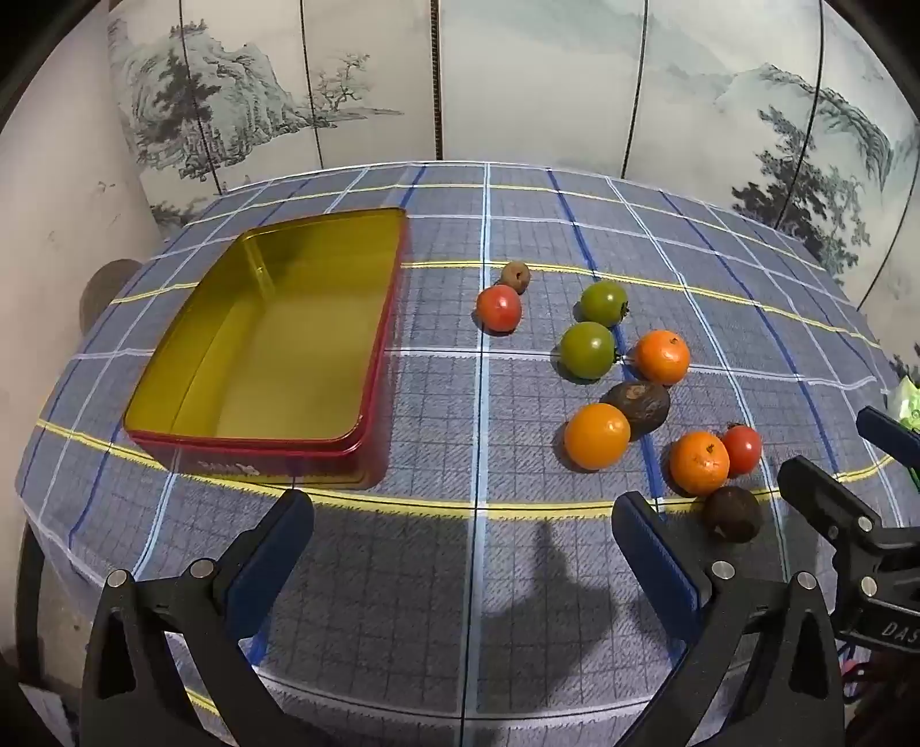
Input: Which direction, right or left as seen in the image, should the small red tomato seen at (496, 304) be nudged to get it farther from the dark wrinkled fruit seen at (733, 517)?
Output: left
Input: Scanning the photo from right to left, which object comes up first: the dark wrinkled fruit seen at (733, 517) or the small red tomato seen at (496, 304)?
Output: the dark wrinkled fruit
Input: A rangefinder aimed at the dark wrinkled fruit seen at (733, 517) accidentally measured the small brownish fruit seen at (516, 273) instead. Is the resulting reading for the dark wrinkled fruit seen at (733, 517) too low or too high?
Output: too high
